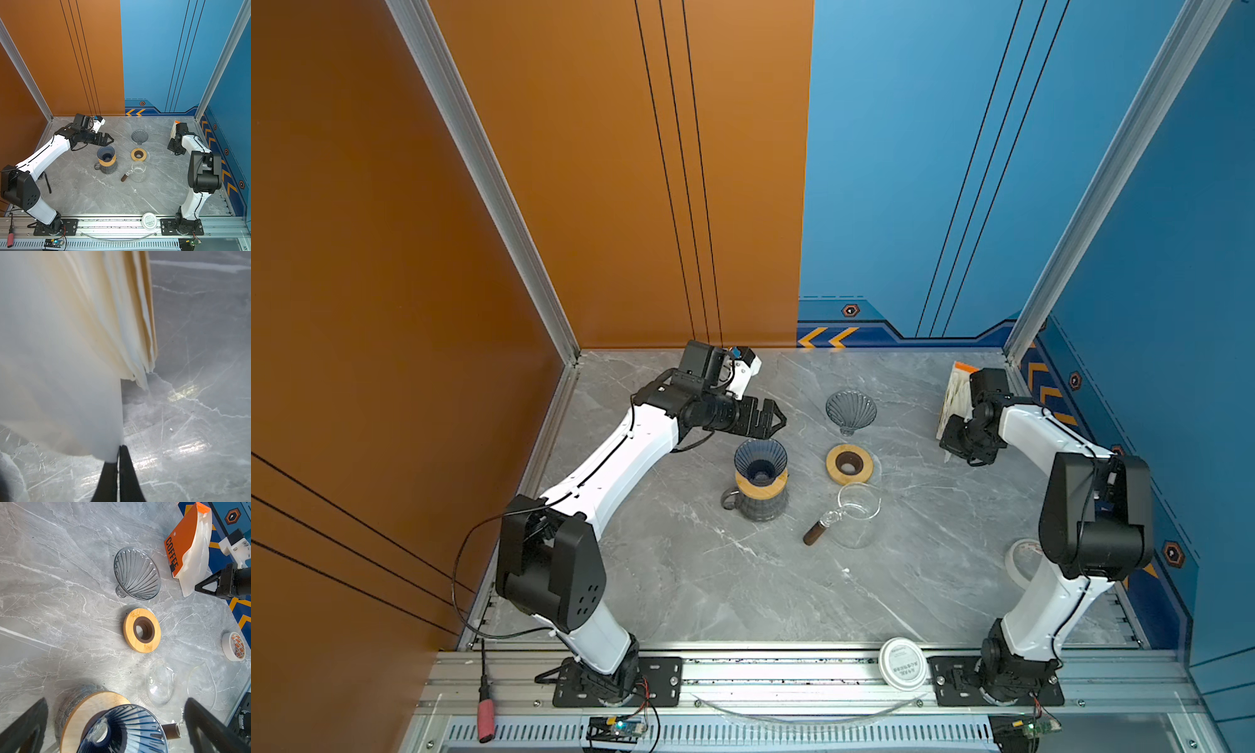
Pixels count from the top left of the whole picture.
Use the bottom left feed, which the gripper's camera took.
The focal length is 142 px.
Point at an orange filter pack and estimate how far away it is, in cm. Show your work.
Pixel: (182, 541)
Edges: (165, 546), (209, 551)
Size in pixels = √((209 − 165)² + (551 − 546)²) = 44 px
Real size ≈ 13.1 cm
Depth = focal length × real size / size in pixels = 142 × 13.1 / 44 = 42.3 cm
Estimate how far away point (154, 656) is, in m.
0.358
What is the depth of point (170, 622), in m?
0.407
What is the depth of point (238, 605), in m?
0.596
